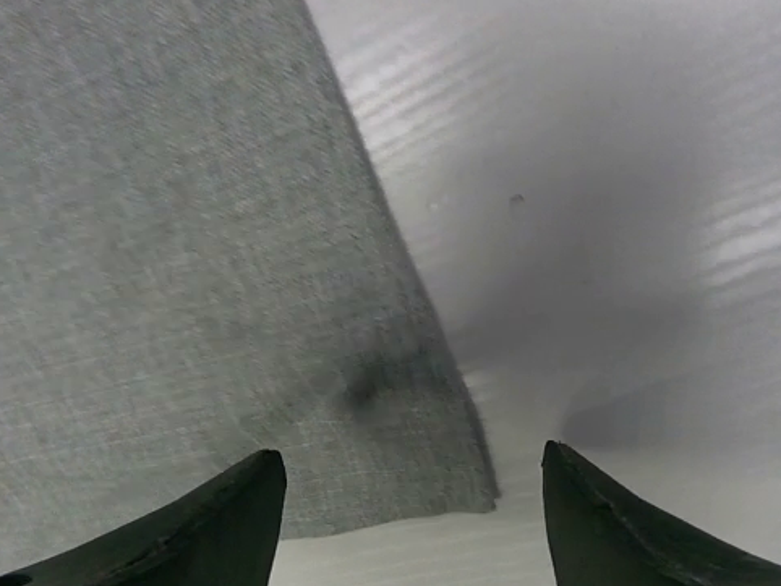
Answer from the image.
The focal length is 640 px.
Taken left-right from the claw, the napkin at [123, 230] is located 7.2 cm to the left.
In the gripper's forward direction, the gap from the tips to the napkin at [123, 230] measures 5.0 cm.
